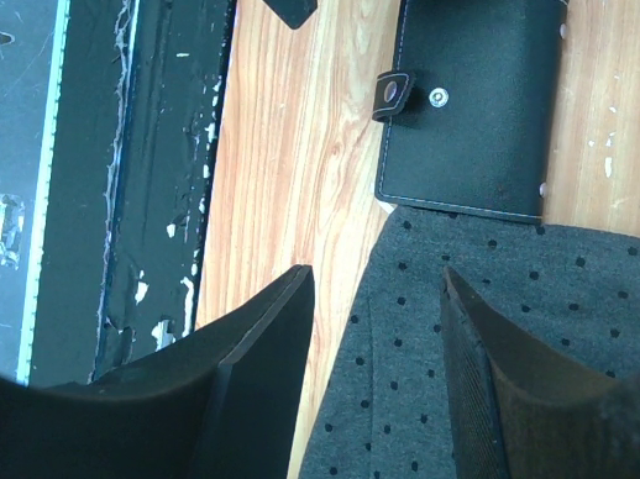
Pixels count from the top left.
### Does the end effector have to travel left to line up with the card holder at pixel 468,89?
no

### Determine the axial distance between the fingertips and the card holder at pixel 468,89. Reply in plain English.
Around 12 cm to go.

